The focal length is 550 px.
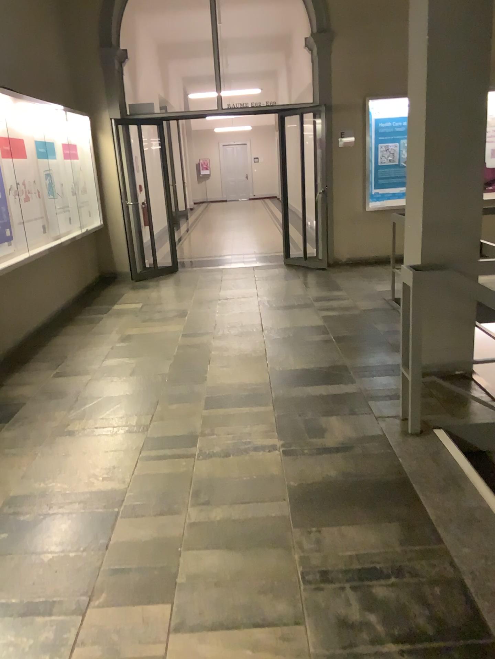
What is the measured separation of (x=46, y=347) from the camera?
187 inches

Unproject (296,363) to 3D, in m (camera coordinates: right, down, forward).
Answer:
(0.37, 0.30, 4.09)

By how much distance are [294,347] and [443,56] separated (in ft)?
7.44

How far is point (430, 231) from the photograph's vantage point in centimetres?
352

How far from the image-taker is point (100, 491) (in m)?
2.60

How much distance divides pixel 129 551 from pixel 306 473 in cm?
91

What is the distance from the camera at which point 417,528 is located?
87.8 inches

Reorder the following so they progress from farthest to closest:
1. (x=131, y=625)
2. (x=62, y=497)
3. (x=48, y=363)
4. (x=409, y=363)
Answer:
(x=48, y=363)
(x=409, y=363)
(x=62, y=497)
(x=131, y=625)

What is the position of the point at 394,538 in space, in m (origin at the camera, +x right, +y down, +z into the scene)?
(0.59, 0.86, 2.18)

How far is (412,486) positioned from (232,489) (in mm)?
828

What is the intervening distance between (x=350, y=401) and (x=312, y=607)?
1.69 m

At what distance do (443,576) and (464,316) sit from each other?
2.07 m

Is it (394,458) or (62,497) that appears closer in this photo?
(62,497)

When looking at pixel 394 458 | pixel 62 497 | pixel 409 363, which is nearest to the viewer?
pixel 62 497

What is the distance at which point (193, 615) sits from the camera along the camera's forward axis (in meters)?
1.86

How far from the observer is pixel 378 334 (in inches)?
182

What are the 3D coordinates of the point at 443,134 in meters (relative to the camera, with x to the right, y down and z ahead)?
(1.20, -1.15, 3.34)

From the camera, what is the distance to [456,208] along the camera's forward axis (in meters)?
3.44

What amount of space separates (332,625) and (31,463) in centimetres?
182

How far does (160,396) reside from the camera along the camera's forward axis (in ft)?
12.0

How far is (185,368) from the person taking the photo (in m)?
4.11

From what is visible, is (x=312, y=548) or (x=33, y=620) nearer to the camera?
(x=33, y=620)
